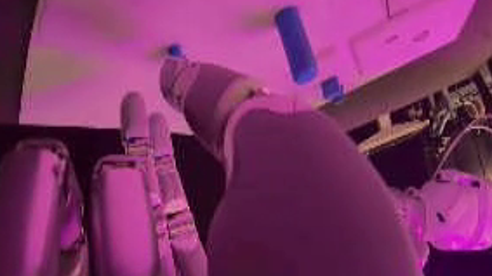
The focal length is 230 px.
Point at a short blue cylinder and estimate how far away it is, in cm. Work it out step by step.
Location: (292, 33)
Edge pixels: (284, 10), (308, 82)
Size in pixels = sqrt((308 - 284)^2 + (82 - 10)^2) = 76 px
Physical size: about 4.4 cm
Depth = focal length * physical size / size in pixels = 230 * 4.4 / 76 = 13.3 cm
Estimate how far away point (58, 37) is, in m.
0.111
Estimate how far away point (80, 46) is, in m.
0.126
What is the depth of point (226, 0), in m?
0.133
